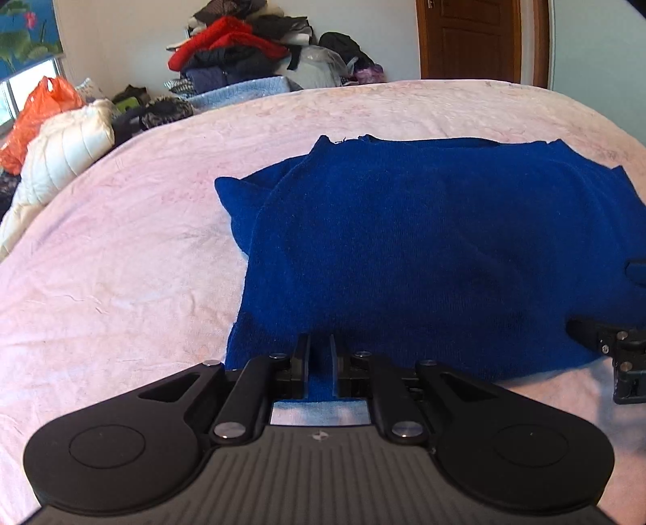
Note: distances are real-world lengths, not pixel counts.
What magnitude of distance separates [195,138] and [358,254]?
449mm

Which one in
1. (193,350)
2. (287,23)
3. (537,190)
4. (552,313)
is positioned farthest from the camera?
(287,23)

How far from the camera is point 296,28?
149.9 cm

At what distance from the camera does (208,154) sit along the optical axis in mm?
406

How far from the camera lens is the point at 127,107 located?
1.813 metres

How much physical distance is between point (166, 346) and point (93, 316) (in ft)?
0.319

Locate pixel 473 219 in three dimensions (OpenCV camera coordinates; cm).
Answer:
(11.1, -3.6, 19.7)

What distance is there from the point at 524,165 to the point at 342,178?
7.42 inches

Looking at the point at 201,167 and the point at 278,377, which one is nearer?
the point at 278,377

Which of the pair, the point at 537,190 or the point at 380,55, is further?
the point at 380,55

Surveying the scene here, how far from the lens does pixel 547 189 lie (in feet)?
0.693

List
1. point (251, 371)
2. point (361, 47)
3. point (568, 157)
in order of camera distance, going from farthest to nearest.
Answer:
point (361, 47) > point (568, 157) > point (251, 371)

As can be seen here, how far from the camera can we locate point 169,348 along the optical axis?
18.3 cm

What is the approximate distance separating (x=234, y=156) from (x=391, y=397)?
0.388 meters

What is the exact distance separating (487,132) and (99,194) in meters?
0.615

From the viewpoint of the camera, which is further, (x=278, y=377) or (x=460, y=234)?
(x=460, y=234)

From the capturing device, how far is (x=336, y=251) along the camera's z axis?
0.193 metres

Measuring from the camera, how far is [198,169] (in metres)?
0.372

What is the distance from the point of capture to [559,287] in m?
0.154

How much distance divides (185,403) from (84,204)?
0.496m

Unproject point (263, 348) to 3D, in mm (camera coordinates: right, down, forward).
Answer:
(-31, 43, 160)

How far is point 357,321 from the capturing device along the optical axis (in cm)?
16.1

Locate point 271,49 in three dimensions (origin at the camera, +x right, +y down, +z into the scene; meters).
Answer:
(-0.293, -1.300, 1.436)
